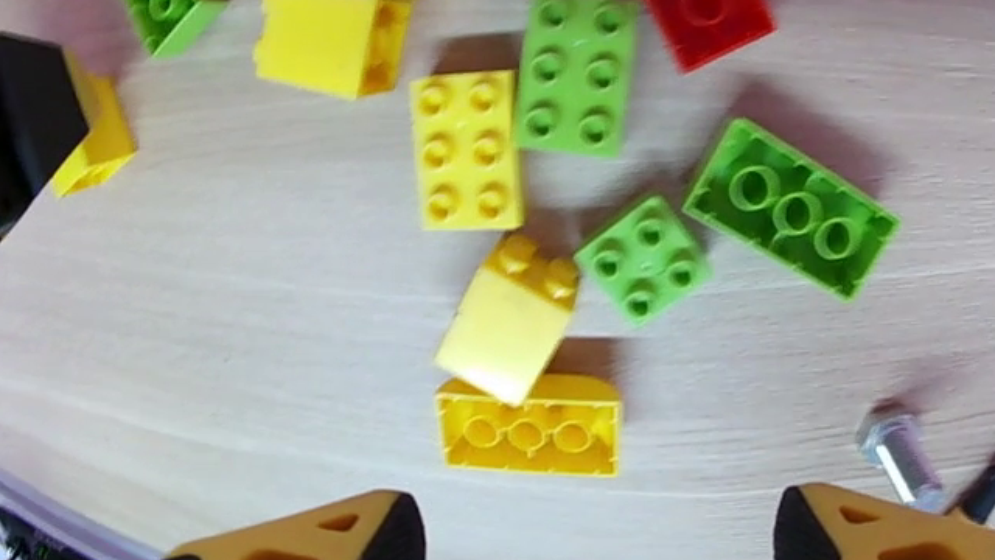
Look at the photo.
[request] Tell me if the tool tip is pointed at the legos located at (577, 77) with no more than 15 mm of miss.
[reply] no
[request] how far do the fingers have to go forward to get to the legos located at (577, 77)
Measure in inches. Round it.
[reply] Something like 5 in.
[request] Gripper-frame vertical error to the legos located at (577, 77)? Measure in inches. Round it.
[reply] It's 1 in up.
